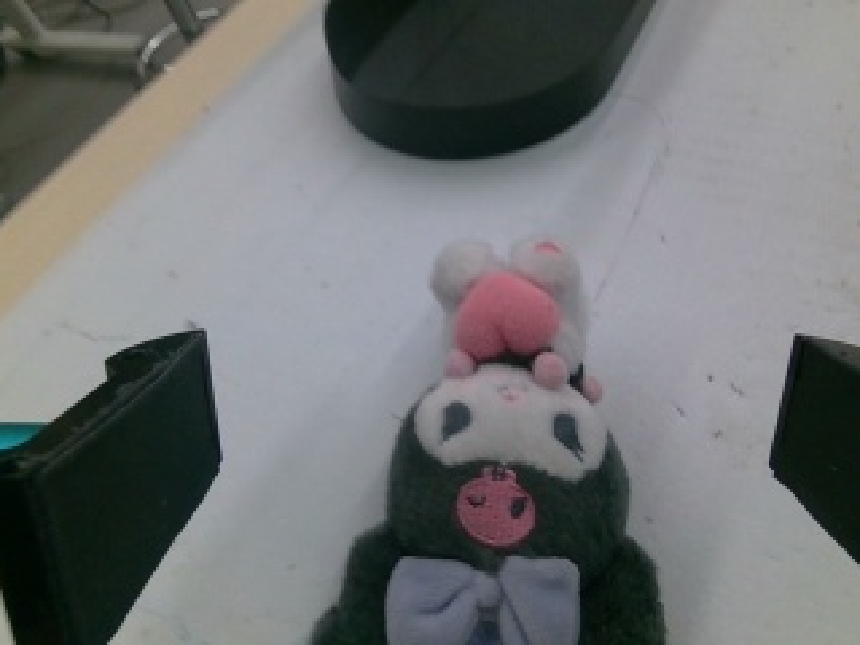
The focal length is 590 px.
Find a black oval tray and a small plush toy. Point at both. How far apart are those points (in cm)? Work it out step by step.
Black oval tray: at (471, 68), depth ≈ 31.2 cm
Small plush toy: at (501, 466), depth ≈ 14.5 cm
Difference across the image ≈ 17.2 cm
Depth difference = 31.2 - 14.5 = 16.7 cm
Total distance = √(difference across the image² + depth difference²) = √(17.2² + 16.7²) = 24.0 cm
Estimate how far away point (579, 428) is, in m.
0.151
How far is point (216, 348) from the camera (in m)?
0.241
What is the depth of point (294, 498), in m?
0.202
